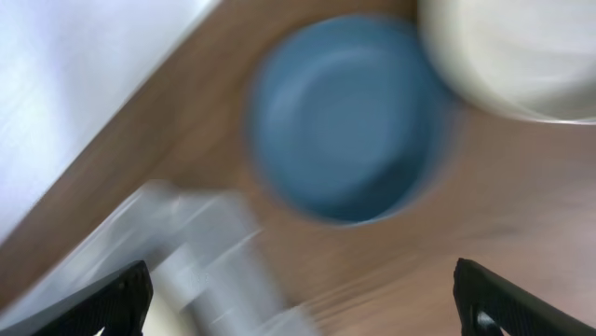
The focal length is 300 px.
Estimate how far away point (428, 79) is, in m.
0.308
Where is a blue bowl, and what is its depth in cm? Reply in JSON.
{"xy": [352, 101], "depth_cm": 34.0}
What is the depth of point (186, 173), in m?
0.441
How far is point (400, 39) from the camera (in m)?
0.313
